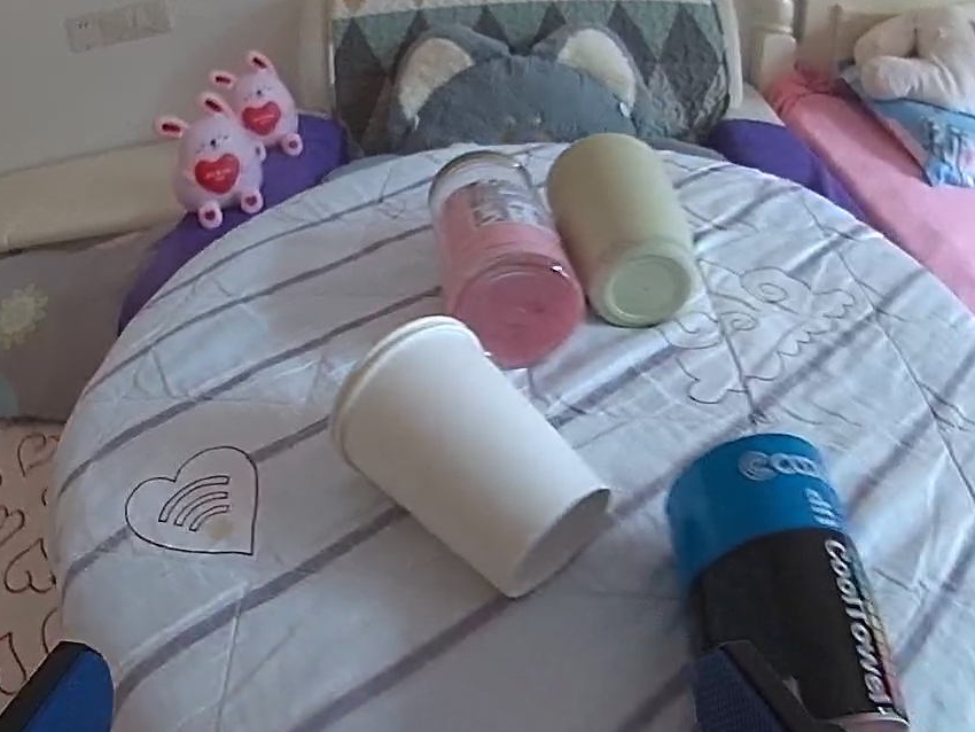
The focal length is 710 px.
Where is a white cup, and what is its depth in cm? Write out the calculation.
Location: (474, 482)
Endpoints: (406, 512), (529, 400)
Span in the image = √((529 − 406)² + (512 − 400)²) = 166 px
Real span ≈ 6.1 cm
Depth = focal length × real span / span in the image = 710 × 6.1 / 166 = 26.1 cm
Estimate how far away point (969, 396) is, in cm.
29.5
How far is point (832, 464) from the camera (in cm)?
27.9
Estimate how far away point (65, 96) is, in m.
1.369
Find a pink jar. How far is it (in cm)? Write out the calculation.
Location: (508, 264)
Endpoints: (440, 284), (558, 235)
Span in the image = √((558 − 440)² + (284 − 235)²) = 128 px
Real span ≈ 6.3 cm
Depth = focal length × real span / span in the image = 710 × 6.3 / 128 = 34.9 cm
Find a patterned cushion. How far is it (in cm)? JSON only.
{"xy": [531, 6], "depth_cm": 98.7}
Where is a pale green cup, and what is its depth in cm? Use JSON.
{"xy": [629, 230], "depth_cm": 33.9}
